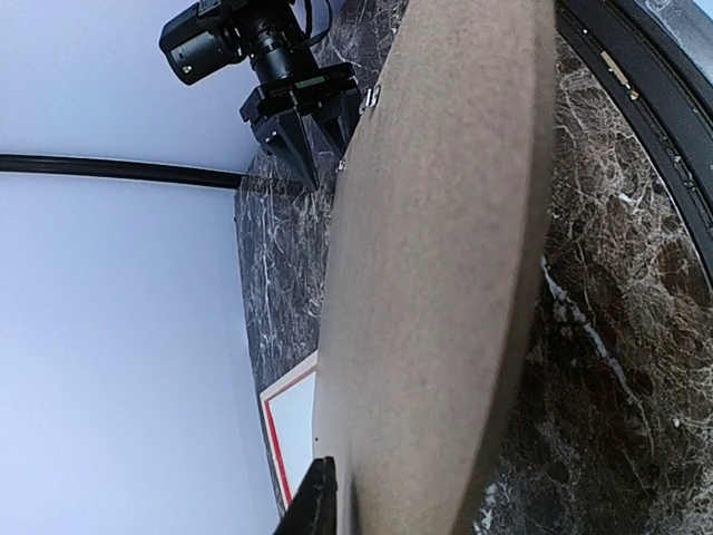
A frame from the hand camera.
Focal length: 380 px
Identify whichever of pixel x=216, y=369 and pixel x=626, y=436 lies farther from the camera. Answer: pixel x=216, y=369
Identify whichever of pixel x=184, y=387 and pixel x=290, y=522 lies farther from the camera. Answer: pixel x=184, y=387
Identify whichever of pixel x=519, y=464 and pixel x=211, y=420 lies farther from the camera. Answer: pixel x=211, y=420
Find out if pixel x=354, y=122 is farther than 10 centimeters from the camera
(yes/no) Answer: yes
